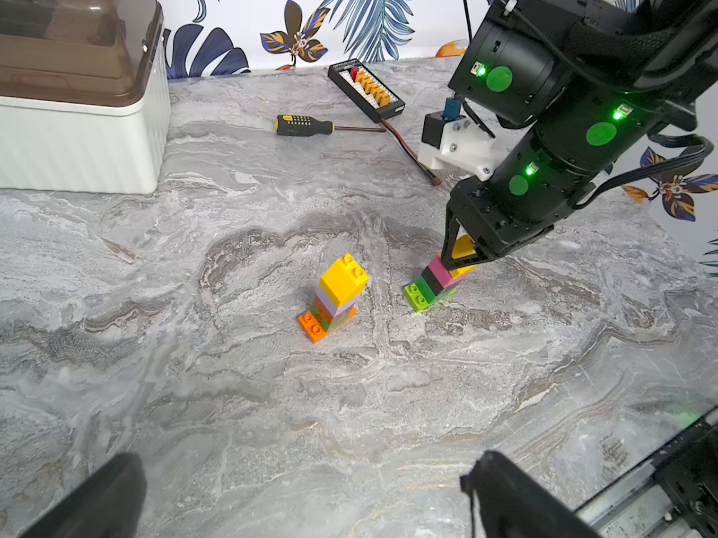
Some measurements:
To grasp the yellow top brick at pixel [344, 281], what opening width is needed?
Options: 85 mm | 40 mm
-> 40 mm
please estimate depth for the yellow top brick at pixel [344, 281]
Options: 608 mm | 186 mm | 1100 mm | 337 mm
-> 337 mm
